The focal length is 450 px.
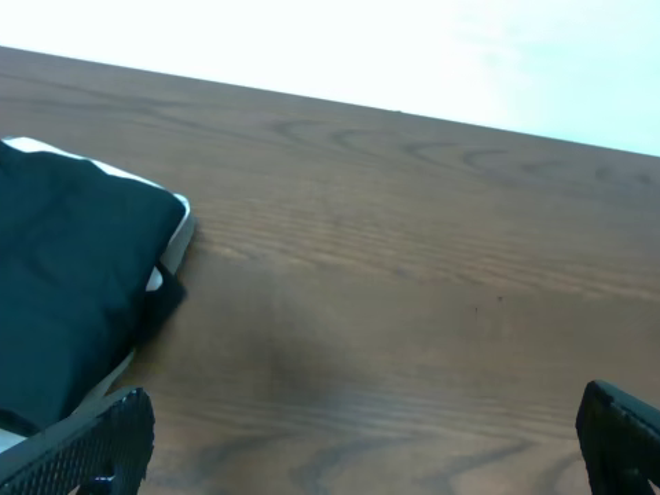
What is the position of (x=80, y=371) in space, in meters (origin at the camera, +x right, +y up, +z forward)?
(-0.150, -0.075, 0.277)

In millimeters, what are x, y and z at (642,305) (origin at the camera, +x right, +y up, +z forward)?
(391, -73, 530)

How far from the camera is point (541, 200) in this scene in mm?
639

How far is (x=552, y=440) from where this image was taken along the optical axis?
0.40m

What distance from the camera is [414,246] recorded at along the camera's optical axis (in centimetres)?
53.8

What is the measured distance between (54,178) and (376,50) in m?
0.48

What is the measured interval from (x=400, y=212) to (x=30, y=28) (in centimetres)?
59.6

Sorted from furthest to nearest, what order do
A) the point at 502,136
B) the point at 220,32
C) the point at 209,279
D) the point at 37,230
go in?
the point at 502,136, the point at 220,32, the point at 209,279, the point at 37,230

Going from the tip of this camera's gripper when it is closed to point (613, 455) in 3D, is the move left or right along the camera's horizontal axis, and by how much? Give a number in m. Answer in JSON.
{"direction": "right", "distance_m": 0.041}

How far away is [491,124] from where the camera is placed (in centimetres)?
74.5

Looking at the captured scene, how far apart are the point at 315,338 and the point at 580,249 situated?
391mm

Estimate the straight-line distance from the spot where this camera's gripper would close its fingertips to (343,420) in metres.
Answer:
0.32

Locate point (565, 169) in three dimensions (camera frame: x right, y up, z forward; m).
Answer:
(0.385, 0.127, 0.702)

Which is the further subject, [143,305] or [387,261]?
[387,261]

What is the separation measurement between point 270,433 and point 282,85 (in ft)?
1.74

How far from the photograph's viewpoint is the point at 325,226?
53.9 centimetres

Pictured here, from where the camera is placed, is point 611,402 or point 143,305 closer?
point 611,402

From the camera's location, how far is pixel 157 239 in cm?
35.4

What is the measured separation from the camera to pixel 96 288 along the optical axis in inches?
11.96

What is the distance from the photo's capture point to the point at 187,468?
1.143ft

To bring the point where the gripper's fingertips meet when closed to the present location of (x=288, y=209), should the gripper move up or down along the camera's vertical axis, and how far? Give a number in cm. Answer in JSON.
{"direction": "up", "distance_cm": 8.0}

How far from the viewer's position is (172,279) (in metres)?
0.42

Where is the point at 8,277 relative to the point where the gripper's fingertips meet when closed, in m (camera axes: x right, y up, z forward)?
(-0.209, 0.015, 0.200)

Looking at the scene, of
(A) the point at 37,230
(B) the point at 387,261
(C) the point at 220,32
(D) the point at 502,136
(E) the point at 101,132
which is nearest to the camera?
(A) the point at 37,230

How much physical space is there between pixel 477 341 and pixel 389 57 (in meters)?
0.44

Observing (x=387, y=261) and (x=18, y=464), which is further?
(x=387, y=261)

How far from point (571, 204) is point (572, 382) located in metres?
0.31
